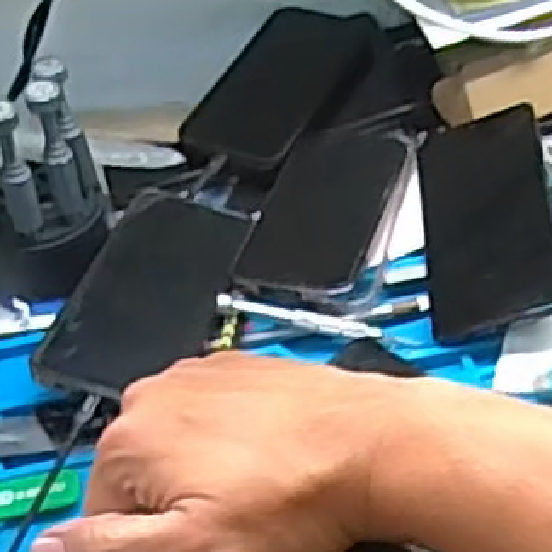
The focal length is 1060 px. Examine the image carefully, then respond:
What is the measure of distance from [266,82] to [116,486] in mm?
424

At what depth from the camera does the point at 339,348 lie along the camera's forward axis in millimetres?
567

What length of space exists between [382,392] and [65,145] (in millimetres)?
281

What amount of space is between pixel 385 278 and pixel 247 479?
0.895ft

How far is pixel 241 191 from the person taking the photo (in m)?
0.690

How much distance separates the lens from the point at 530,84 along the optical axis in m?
0.679

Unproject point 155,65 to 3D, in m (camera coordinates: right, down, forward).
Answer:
(-0.079, -0.138, 0.736)

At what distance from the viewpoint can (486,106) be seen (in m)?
0.679

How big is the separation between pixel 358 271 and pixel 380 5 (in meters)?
0.280

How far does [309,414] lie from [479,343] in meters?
0.218

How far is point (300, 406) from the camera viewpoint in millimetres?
365

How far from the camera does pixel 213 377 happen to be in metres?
0.387

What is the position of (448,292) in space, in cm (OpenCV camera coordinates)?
(9.5, 0.9, 57.6)

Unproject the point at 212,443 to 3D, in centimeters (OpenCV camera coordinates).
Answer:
(-2.1, 5.6, 35.3)

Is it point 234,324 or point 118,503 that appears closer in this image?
point 118,503

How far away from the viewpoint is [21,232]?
1.935 feet

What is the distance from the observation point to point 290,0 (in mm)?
772

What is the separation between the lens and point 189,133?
703 millimetres

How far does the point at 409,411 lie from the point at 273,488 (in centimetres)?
5.4
